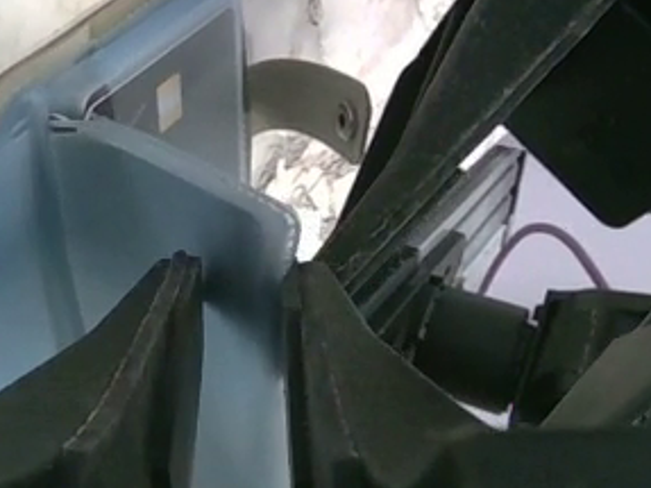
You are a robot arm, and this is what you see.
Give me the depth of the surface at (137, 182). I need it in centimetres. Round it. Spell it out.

fifteen centimetres

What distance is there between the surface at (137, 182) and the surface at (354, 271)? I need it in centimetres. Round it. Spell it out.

four centimetres

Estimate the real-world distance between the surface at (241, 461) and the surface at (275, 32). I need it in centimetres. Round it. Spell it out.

thirteen centimetres

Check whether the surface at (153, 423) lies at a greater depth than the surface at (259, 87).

no

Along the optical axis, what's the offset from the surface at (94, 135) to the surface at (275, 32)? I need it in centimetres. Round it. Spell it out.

ten centimetres

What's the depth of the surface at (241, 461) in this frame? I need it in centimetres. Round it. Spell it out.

seventeen centimetres

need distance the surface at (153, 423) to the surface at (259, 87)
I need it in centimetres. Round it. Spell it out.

thirteen centimetres

